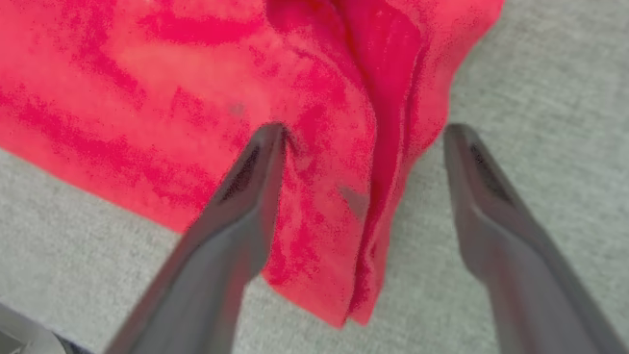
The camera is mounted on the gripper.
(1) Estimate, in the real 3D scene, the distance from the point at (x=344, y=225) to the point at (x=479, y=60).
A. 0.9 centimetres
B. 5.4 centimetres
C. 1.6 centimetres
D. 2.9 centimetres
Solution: B.
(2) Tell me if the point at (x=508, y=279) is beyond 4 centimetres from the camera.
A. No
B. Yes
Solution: B.
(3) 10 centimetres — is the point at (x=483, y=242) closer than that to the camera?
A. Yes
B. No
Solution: A.
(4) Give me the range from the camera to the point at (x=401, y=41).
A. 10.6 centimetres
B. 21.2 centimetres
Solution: A.
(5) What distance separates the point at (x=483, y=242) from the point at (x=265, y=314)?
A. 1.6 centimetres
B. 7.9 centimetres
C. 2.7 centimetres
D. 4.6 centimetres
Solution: B.
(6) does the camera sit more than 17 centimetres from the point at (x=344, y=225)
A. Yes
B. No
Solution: B.
